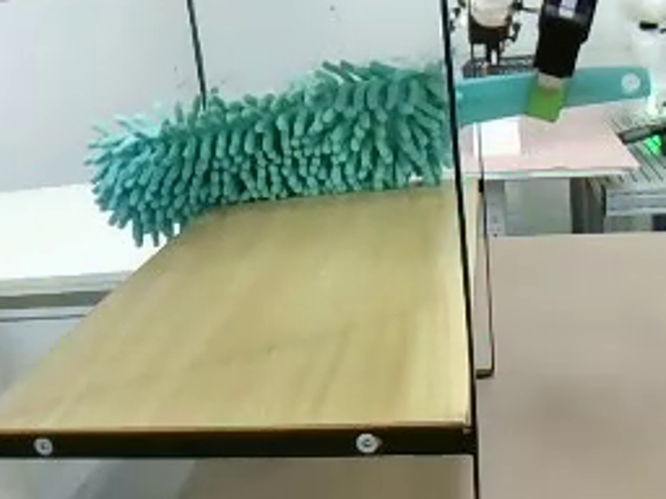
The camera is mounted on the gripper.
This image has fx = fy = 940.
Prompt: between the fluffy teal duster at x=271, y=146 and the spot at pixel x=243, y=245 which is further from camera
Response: fluffy teal duster at x=271, y=146

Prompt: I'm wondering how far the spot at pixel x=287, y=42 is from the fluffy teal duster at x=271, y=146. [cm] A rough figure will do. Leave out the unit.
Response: 291

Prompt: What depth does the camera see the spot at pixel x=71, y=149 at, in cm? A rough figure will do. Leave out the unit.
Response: 244

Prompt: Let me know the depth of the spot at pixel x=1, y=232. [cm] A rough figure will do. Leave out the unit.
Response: 145

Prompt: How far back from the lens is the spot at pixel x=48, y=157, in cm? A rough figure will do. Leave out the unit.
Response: 231

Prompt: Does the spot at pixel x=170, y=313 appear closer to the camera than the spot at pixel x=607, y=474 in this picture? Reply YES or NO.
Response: YES

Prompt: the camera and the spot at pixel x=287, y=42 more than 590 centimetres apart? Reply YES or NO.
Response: NO

